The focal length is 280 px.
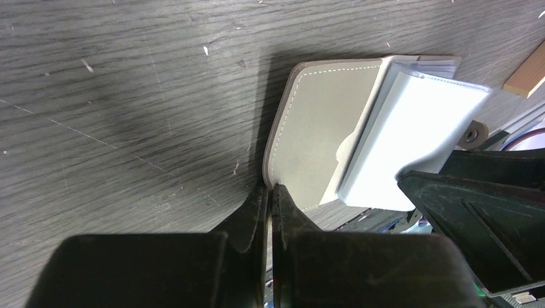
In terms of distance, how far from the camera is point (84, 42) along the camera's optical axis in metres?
0.072

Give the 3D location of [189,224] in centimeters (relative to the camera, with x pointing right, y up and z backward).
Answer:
(-4.0, -3.3, -13.4)

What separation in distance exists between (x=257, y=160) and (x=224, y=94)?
1.65 inches

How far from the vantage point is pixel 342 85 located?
0.131 metres

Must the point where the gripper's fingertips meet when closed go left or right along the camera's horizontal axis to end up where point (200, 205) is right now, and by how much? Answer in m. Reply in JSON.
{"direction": "left", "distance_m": 0.032}

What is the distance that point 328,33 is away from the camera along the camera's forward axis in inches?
4.59

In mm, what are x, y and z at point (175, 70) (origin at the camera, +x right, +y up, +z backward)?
(-31, 28, -90)

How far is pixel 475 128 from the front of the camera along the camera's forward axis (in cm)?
25.4

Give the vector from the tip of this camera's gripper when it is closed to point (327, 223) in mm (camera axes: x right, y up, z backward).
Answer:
(48, -38, -81)

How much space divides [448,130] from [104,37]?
0.177m

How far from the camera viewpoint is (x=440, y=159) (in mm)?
179

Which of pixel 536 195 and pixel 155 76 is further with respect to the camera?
pixel 536 195

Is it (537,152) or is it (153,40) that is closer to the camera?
(153,40)

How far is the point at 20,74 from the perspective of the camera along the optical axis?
0.225 feet

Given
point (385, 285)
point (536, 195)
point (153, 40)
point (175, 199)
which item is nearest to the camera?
point (385, 285)

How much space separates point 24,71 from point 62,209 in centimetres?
4.8

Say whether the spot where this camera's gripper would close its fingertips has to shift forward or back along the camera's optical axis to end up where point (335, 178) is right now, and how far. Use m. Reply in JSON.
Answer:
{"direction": "forward", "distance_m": 0.030}

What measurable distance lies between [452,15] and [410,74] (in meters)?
0.059

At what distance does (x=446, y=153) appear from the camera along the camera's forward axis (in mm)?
177

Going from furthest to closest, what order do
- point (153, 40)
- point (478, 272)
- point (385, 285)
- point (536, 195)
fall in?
1. point (478, 272)
2. point (536, 195)
3. point (153, 40)
4. point (385, 285)

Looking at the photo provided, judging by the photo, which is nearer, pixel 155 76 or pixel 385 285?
pixel 385 285

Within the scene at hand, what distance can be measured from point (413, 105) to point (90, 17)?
0.147m

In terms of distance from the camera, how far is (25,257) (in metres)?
0.096

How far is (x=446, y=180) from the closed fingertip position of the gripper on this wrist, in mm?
105

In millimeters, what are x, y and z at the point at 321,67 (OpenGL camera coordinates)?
(20, 37, -116)

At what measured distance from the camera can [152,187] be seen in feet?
0.361

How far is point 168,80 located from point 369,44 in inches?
3.84
